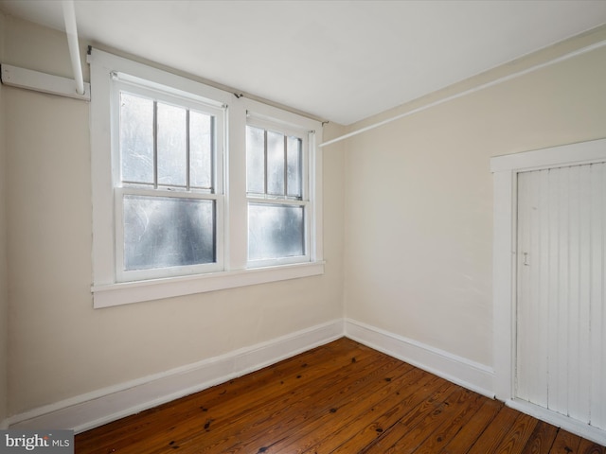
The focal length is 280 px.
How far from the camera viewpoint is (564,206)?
1.90 meters

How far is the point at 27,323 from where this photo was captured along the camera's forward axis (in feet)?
5.55

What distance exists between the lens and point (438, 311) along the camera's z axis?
8.36 feet

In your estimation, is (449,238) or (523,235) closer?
(523,235)

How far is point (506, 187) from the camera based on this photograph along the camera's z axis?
6.94 feet

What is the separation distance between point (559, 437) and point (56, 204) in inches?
139

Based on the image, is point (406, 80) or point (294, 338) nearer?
point (406, 80)

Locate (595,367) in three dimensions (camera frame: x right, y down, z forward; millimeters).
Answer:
(1879, 904, 1783)

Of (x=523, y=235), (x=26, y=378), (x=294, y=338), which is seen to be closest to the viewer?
(x=26, y=378)

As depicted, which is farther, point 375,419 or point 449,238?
point 449,238

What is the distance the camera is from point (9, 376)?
164cm

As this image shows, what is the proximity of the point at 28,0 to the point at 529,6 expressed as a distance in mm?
2767

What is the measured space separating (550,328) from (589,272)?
0.46 m

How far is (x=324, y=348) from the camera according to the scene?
3076 millimetres

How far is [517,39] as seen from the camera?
183cm

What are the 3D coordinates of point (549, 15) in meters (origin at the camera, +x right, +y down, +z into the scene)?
(1.44, -1.24, 1.62)

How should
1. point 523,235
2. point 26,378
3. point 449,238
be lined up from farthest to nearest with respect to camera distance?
point 449,238, point 523,235, point 26,378

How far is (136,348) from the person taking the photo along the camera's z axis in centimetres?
203

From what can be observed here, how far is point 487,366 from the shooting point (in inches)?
87.7

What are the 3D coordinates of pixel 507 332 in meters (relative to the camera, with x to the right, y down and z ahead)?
(1.56, 0.80, 2.11)

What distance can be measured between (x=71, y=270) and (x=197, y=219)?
0.90 metres

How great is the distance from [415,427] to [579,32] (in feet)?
9.16

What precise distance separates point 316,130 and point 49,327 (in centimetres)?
283
